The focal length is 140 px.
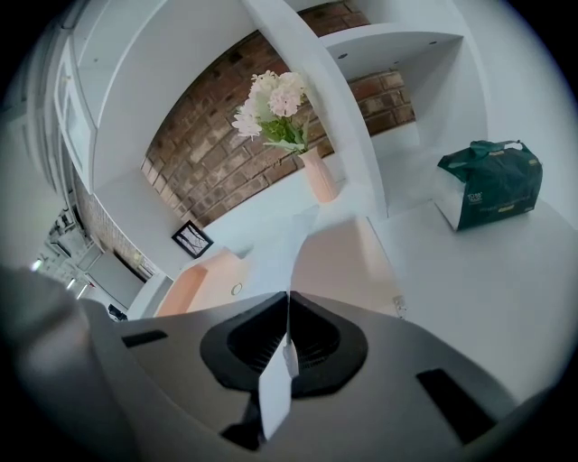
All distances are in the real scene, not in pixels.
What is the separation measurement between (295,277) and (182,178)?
644 mm

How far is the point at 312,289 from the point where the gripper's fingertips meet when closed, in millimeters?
94

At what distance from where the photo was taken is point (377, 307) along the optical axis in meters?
0.121

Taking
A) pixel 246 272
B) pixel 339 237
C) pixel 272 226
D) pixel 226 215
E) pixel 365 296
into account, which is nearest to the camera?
pixel 365 296

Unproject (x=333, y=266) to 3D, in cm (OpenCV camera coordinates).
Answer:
(6.6, 6.0, 19.3)

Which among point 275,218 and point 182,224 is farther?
point 182,224

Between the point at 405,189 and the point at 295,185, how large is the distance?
28.6 cm

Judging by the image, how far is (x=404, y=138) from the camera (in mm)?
280

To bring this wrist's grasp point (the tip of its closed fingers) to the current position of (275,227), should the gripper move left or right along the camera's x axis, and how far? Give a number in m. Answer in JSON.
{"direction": "left", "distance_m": 0.032}

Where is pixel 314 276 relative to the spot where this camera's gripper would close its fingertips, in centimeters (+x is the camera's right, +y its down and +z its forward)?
(4.6, 2.2, 9.0)

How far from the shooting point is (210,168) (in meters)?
0.477

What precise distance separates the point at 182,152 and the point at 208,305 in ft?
1.886

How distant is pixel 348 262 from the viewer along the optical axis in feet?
0.605

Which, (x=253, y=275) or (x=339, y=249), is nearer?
(x=339, y=249)

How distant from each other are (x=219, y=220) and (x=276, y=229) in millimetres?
311

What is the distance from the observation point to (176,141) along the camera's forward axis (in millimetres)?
407

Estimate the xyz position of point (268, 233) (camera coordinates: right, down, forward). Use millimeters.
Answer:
(-56, 19, 374)

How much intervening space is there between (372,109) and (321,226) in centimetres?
41.8

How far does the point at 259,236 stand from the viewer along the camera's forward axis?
15.14 inches

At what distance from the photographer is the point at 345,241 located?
215 mm

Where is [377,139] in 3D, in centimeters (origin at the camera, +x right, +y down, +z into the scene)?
(24.6, -24.4, 30.5)

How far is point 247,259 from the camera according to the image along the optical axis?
33.1 cm

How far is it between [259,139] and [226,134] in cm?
12.4

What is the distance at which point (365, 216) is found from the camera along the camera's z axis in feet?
0.753

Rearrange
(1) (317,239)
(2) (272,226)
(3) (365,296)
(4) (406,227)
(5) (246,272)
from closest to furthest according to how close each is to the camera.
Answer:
(3) (365,296) → (4) (406,227) → (1) (317,239) → (5) (246,272) → (2) (272,226)

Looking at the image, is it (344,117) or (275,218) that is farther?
(275,218)

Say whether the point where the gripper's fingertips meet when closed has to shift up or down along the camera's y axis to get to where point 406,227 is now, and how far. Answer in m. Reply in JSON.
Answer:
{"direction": "up", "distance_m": 0.051}
